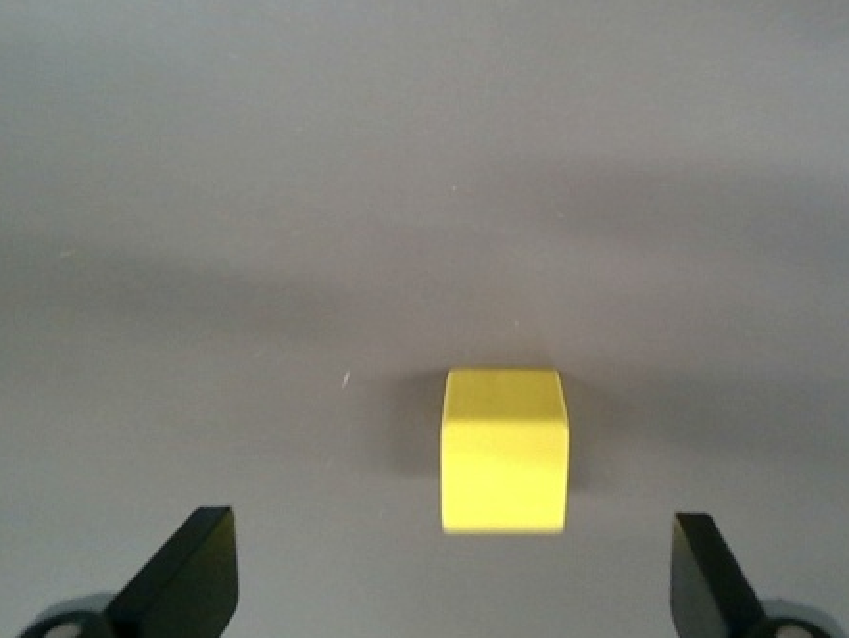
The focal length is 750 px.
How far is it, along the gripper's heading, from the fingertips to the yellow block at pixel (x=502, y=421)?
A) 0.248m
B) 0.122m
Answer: B) 0.122m
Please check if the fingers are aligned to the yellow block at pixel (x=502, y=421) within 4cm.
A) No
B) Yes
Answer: B) Yes
